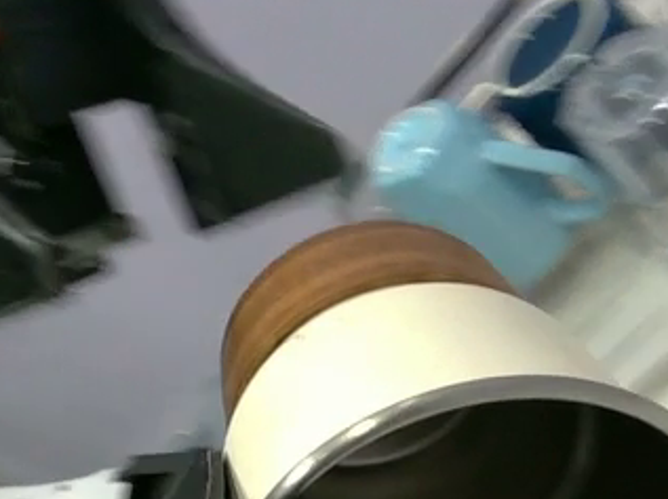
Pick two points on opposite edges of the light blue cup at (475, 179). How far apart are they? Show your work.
Actual span ≈ 13.0 cm
Opposite edges: (387, 126), (571, 237)
Span in pixels = √((571 - 387)² + (237 - 126)²) = 215 px
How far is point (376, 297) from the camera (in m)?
0.135
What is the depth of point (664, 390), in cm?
41.2
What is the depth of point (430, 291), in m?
0.132
